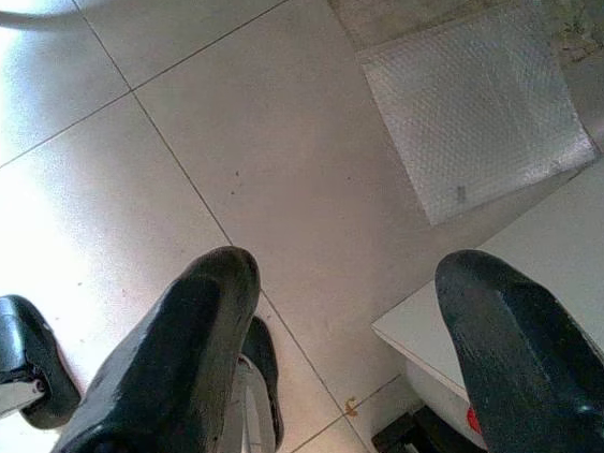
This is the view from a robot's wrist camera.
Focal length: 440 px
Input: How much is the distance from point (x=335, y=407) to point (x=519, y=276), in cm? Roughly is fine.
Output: My estimate is 63 cm.
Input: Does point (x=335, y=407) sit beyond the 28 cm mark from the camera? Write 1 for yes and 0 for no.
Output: 1
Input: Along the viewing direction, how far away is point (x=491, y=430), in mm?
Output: 77 mm, roughly.
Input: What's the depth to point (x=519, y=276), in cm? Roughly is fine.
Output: Depth: 8 cm.
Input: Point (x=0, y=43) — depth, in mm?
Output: Estimated at 607 mm.
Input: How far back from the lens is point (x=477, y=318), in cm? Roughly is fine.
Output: It's about 8 cm away.
